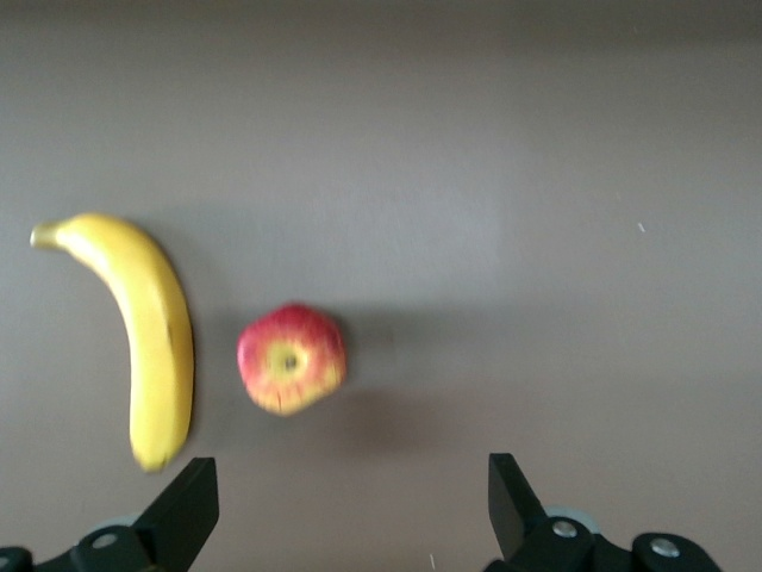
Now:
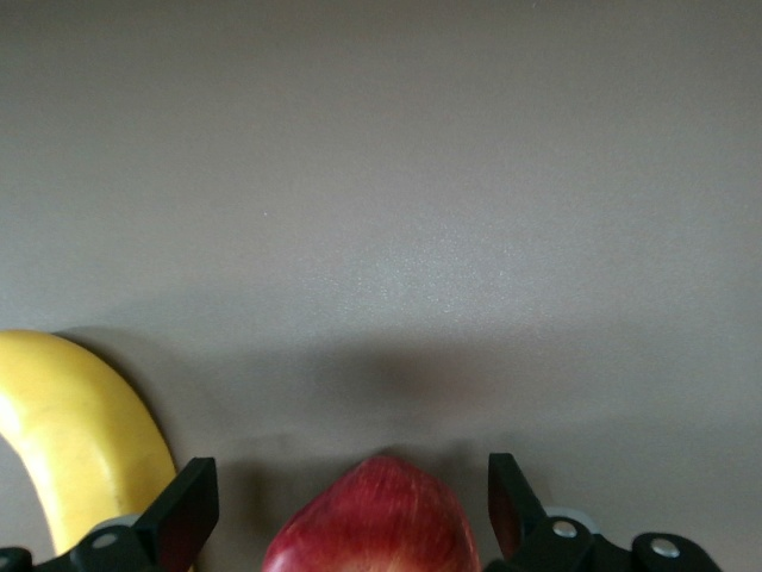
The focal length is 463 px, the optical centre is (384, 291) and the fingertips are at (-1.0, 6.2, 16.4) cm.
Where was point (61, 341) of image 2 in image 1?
[129, 224]
